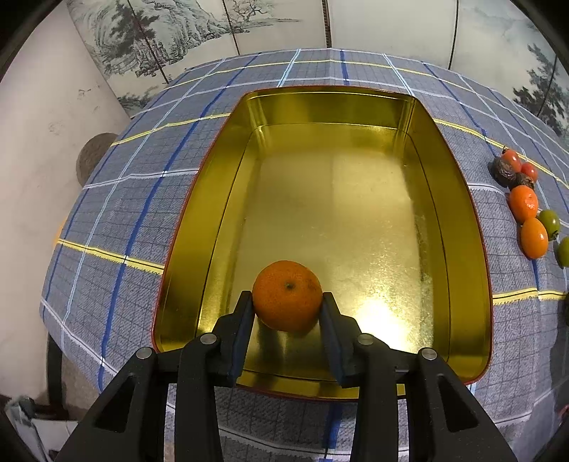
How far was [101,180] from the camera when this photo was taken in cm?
25.6

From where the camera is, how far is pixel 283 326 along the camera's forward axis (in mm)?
104

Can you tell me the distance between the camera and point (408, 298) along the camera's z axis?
4.89 inches

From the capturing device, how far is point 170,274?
0.355 ft

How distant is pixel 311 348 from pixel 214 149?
0.501 ft

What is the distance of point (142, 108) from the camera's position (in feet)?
3.522

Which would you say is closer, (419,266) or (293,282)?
(293,282)

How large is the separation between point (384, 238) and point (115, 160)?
40.9 centimetres

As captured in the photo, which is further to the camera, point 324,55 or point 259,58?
point 259,58

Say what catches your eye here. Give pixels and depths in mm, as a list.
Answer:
- mandarin orange (286, 281): 105 mm

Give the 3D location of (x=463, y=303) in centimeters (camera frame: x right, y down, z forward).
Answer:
(11.0, 3.9, 9.7)

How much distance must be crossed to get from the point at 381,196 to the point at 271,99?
0.143 meters

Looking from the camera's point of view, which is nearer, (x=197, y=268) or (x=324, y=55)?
(x=197, y=268)

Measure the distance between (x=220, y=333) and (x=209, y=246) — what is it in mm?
85

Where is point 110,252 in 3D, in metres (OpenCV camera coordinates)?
(-0.191, 0.014, 0.183)

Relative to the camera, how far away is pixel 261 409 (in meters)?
0.107

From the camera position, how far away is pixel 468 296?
0.093 m

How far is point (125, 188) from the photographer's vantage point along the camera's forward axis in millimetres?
225
